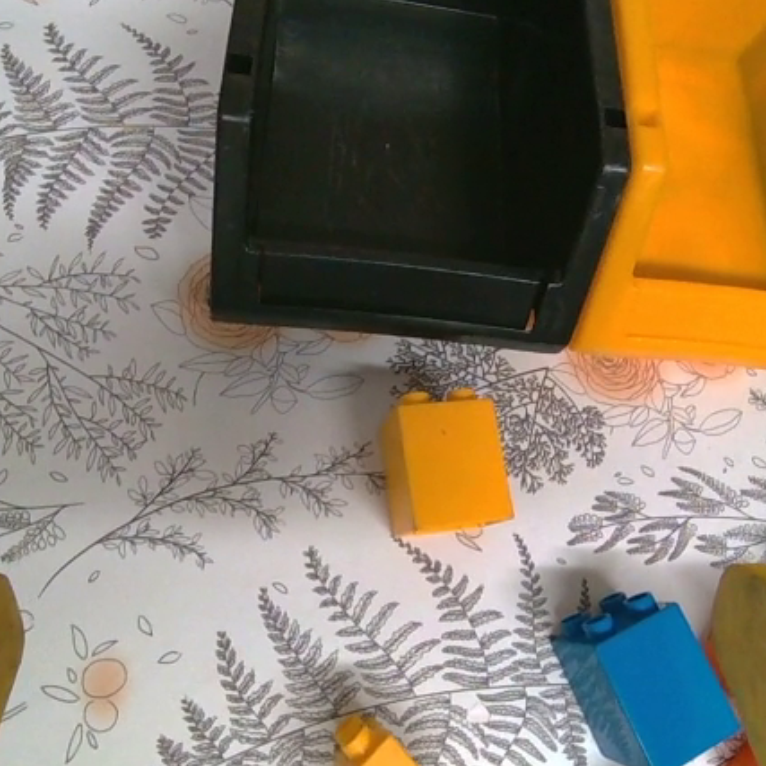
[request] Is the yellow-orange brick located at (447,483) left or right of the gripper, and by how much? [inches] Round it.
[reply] Relative to the jaws, the side-to-side position of the yellow-orange brick located at (447,483) is 1 inch right.
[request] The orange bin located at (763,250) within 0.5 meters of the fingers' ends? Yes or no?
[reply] yes
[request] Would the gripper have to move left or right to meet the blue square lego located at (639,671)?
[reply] With the gripper as reference, the blue square lego located at (639,671) sits to the right.
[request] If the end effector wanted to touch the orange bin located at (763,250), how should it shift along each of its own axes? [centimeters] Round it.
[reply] Using the gripper's own axes, the move from the fingertips to the orange bin located at (763,250) is 17 centimeters to the right, 2 centimeters down and 21 centimeters forward.
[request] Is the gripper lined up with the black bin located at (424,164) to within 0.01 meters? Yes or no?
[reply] no
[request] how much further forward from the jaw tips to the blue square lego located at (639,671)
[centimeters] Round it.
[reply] Looking down the gripper's axis, the fingertips are behind the blue square lego located at (639,671) by 7 centimeters.
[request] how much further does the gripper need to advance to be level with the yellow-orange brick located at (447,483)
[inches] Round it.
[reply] Looking down the gripper's axis, the fingertips are behind the yellow-orange brick located at (447,483) by 4 inches.
